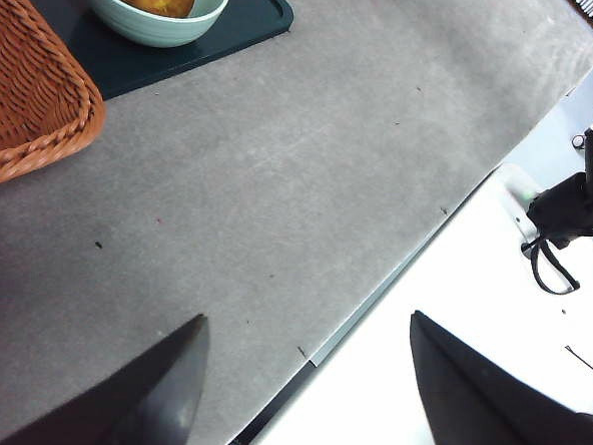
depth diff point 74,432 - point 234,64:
-0.355 meters
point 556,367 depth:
0.426 meters
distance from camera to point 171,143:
0.363 meters
